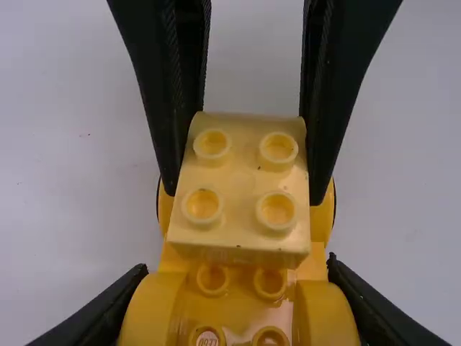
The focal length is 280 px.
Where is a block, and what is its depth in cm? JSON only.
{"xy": [240, 210], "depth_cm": 7.0}
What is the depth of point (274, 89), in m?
0.162
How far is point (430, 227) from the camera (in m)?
0.114
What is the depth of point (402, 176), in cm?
12.8
